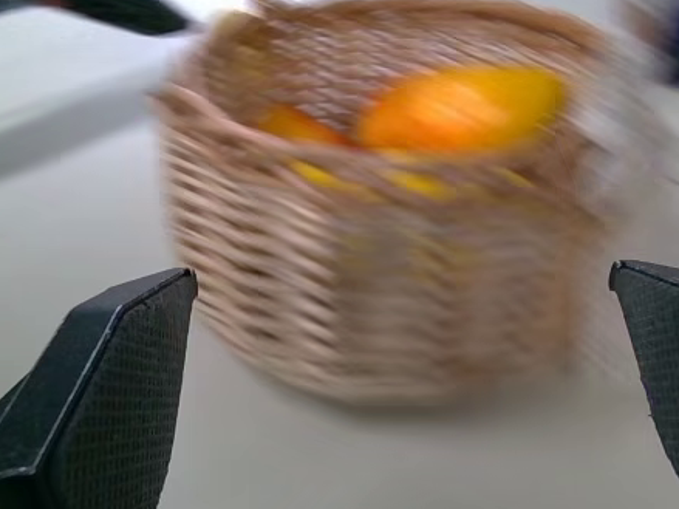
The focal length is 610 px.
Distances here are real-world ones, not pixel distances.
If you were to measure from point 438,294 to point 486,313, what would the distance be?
1.8cm

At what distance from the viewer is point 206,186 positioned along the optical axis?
20.1 centimetres

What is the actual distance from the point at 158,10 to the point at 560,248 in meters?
0.295

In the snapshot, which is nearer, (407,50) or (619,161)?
(619,161)

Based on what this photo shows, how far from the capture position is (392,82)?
0.332 metres

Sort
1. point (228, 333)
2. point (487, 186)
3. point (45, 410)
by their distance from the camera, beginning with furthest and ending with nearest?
point (228, 333), point (487, 186), point (45, 410)

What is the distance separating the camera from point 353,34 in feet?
1.028

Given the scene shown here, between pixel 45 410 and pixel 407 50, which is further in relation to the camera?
pixel 407 50

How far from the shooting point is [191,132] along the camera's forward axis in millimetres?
196

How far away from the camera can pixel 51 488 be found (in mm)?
58

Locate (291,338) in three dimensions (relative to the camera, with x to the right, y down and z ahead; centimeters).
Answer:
(-1.6, 2.9, 21.1)

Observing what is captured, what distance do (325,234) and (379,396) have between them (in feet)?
0.219

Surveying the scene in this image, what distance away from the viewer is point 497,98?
0.278m

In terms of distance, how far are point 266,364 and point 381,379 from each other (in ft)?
0.144

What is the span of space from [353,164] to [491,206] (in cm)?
4.1

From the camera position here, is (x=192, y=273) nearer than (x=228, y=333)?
Yes

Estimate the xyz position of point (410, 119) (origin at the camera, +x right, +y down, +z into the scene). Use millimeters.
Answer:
(34, -64, 293)

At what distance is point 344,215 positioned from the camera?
0.575 ft

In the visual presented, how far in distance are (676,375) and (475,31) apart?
248 millimetres

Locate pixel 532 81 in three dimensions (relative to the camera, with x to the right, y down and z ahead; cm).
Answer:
(8.9, -7.9, 27.8)

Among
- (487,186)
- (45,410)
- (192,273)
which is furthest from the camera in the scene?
(487,186)

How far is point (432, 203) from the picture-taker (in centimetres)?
17.0

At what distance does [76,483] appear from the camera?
0.060 metres
